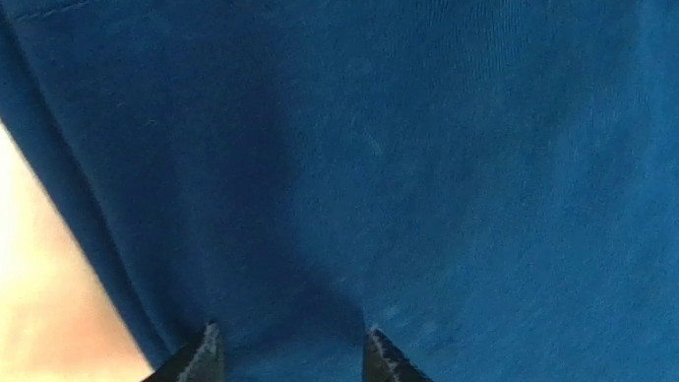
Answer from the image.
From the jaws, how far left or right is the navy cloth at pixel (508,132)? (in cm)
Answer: Right: 4.9 centimetres
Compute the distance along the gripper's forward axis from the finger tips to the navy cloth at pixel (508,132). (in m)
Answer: Approx. 0.033 metres
